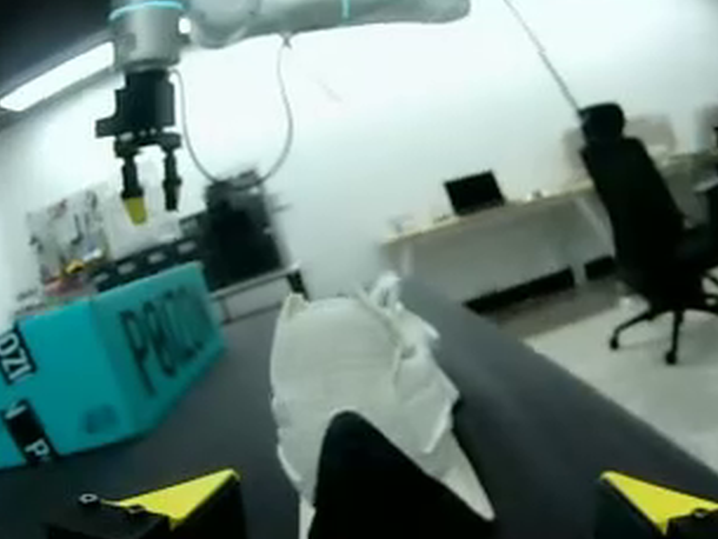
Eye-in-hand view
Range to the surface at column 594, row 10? It's about 317.5 cm away.
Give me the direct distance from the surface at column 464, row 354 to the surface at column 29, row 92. About 360.6 cm, straight-line.
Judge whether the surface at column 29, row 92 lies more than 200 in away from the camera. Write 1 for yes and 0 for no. 0
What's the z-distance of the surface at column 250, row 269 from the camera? I'd estimate 290.1 cm.
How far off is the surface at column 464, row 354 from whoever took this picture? Maybe 45.1 cm.
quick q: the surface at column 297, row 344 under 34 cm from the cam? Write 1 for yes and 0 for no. 1
